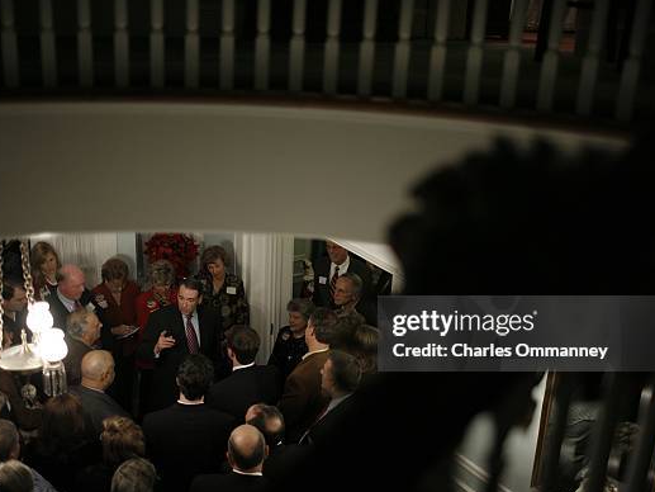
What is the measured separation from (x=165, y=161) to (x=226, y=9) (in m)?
0.75

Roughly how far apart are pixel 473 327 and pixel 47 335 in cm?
288

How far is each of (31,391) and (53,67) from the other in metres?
1.75

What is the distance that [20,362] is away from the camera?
3.62 metres

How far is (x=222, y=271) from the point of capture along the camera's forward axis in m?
5.98

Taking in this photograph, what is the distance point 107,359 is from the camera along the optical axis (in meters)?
4.20

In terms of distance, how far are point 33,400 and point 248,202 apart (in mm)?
1678

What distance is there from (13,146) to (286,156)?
1.26 m

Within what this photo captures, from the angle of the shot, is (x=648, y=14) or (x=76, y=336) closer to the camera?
(x=648, y=14)

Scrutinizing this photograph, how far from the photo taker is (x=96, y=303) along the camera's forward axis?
535 cm

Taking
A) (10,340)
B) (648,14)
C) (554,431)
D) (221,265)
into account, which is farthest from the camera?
(221,265)

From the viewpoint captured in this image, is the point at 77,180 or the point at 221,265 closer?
the point at 77,180

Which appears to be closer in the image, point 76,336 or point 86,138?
point 86,138

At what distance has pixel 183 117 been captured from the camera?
3559 mm

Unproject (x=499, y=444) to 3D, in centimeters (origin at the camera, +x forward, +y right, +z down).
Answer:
(88, 20, 23)

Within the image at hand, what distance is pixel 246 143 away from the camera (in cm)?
362

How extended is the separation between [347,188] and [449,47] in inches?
52.7

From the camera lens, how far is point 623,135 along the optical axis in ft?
10.5

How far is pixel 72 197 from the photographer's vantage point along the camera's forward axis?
3.59 m

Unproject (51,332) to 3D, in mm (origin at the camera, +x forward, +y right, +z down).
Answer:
(3511, -1270, 399)

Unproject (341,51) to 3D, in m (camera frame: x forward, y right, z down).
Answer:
(4.22, 0.08, -1.06)

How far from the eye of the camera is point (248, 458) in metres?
3.53

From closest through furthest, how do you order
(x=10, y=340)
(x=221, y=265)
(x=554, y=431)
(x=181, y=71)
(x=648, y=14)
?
(x=554, y=431), (x=648, y=14), (x=181, y=71), (x=10, y=340), (x=221, y=265)
